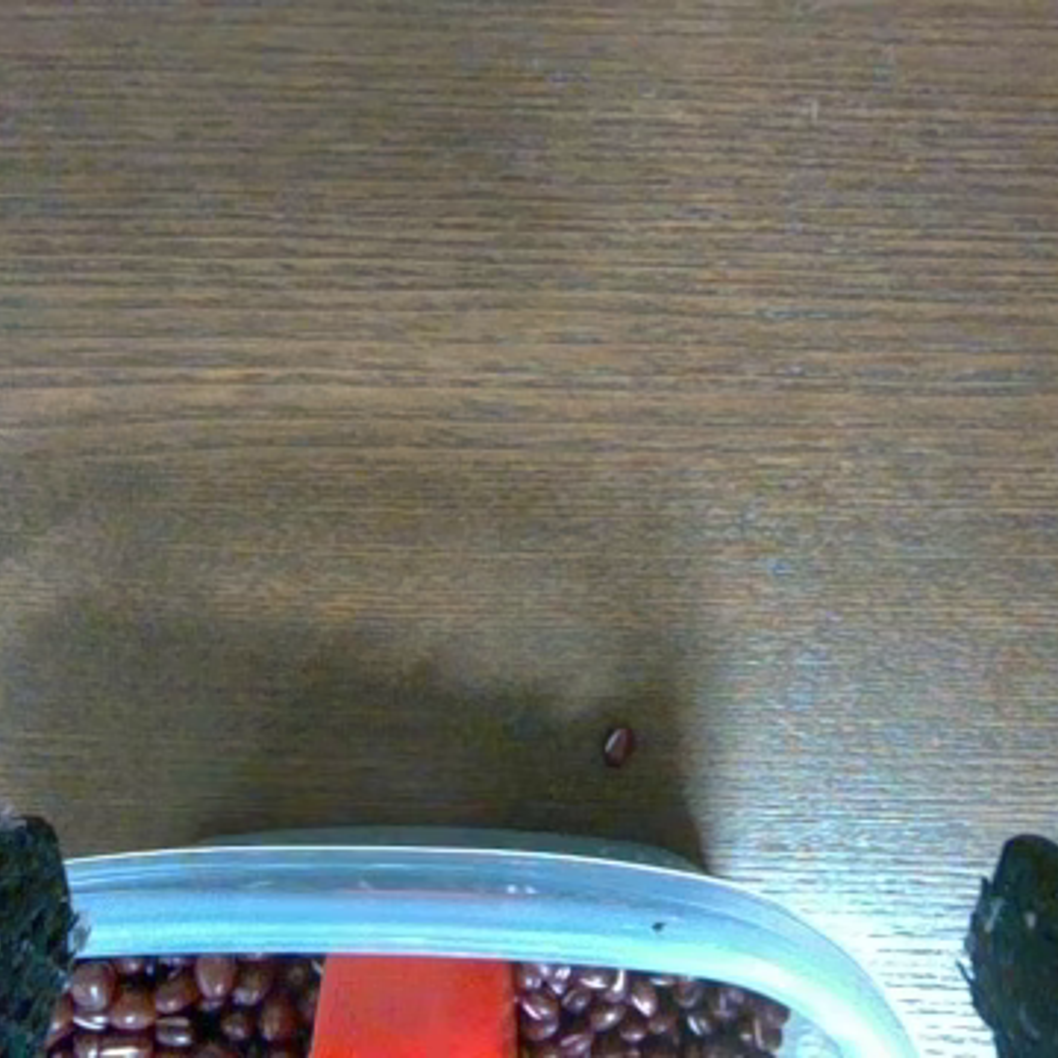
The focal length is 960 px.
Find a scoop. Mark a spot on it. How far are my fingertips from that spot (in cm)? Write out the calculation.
Where the fingertips would meet: at (533, 877), depth ≈ 9.5 cm
Scoop: at (409, 1009), depth ≈ 14.8 cm
Forward = object depth - fingertip depth = 14.8 - 9.5 = 5.3 cm
Right of the fingertips ≈ -1.9 cm
Down from the fingertips ≈ 4.0 cm
Total distance = √(forward² + right² + down²) = √(5.3² + (-1.9)² + 4.0²) = 6.9 cm
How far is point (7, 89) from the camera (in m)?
0.196
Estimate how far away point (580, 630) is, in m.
0.200
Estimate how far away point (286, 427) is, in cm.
19.9
